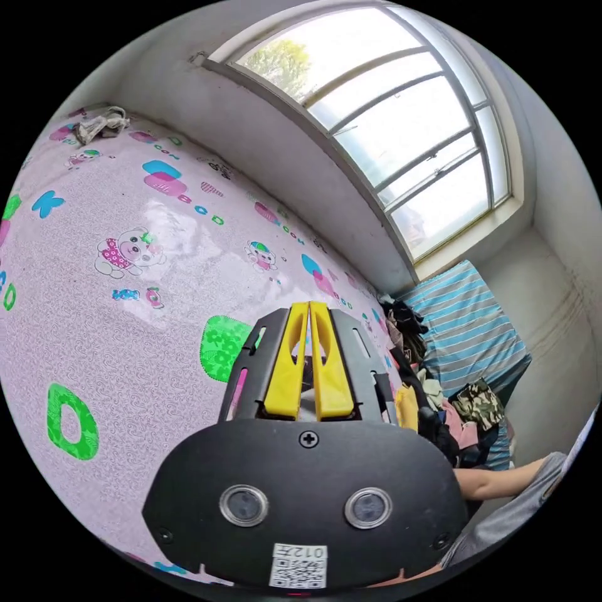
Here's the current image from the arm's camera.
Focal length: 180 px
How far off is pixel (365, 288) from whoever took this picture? approximately 163.7 centimeters
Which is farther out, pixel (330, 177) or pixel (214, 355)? pixel (330, 177)
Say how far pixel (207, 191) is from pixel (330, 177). approximately 86.2 centimeters
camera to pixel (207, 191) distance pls approximately 61.3 centimeters
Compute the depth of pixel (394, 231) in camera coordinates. approximately 143.3 centimeters
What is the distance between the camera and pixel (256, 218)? approximately 80.0 centimeters
